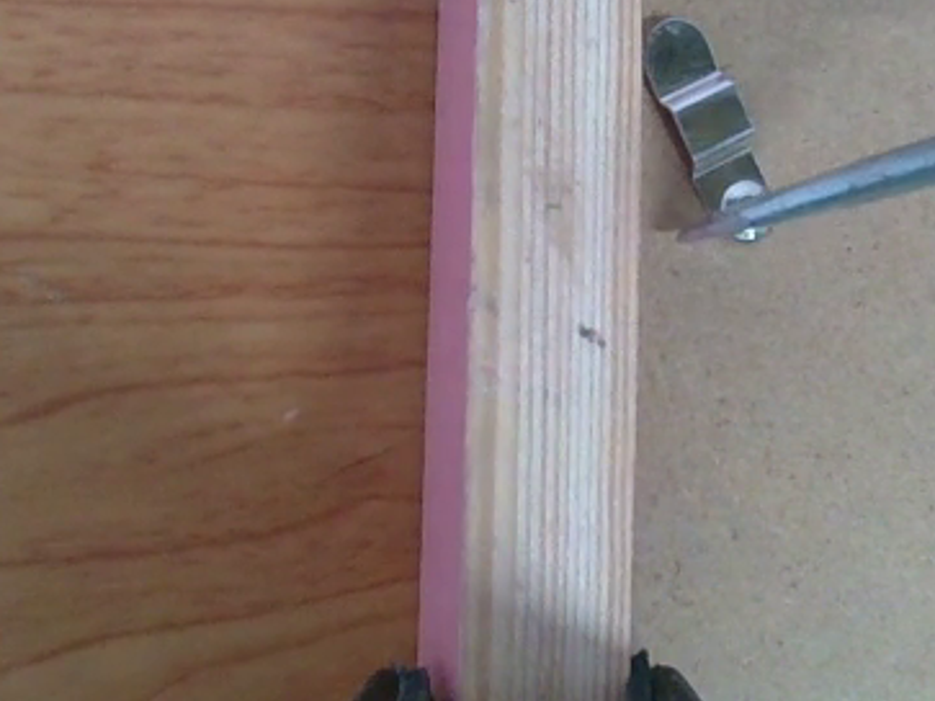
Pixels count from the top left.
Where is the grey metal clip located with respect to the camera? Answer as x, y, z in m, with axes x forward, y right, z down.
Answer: [0.103, 0.018, -0.029]
